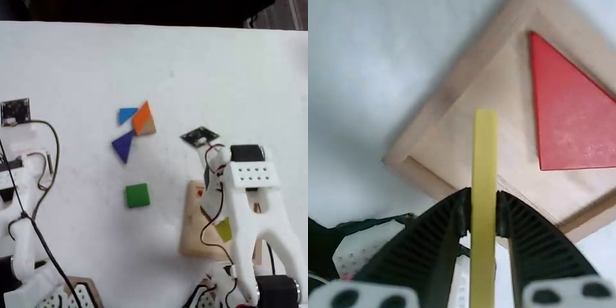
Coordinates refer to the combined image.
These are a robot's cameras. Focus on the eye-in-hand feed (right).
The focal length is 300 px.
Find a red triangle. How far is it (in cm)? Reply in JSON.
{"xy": [580, 121], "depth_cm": 14.2}
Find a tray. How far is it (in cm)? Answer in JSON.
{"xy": [503, 75], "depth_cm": 14.0}
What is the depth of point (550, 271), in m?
0.083
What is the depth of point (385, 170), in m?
0.178
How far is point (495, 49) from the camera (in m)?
0.133
